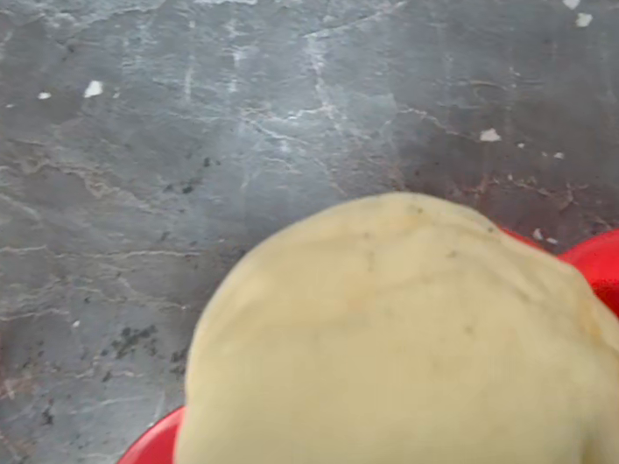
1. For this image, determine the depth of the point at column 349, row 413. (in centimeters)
Around 7.7 cm.
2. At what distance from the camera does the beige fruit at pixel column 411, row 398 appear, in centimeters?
Maybe 7.5 cm.
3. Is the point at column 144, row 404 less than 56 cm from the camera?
yep
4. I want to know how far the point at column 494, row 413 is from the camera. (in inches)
I'd say 2.9 in.
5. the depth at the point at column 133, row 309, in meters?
About 0.231 m from the camera.
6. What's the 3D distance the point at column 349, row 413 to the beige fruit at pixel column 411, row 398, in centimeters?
My estimate is 0.8 cm.
